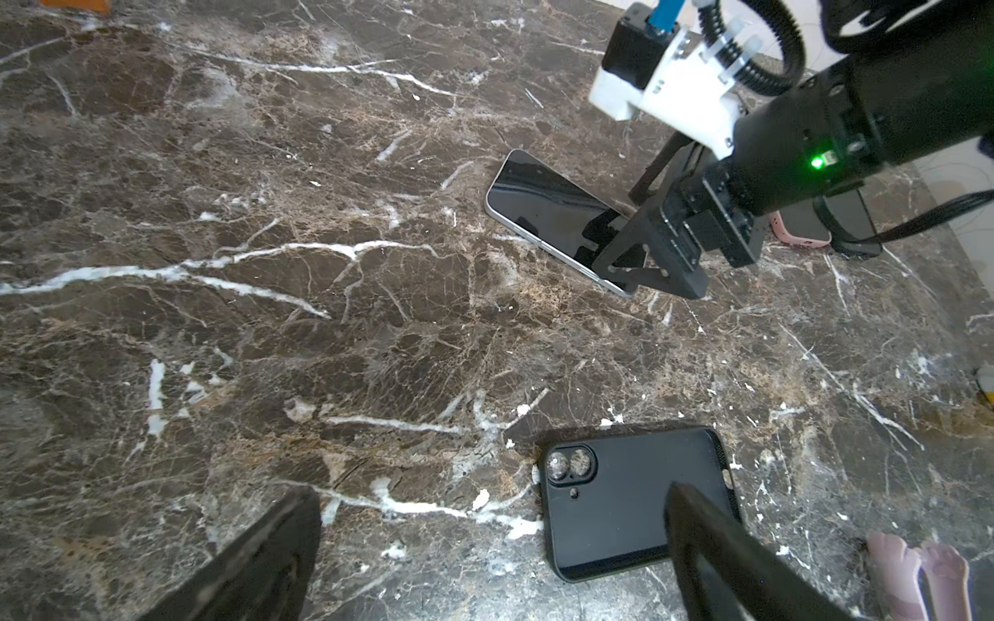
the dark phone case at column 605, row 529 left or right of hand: Right
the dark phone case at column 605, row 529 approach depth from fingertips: 8.1 centimetres
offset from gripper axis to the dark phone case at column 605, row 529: 7.6 centimetres right and 13.3 centimetres down
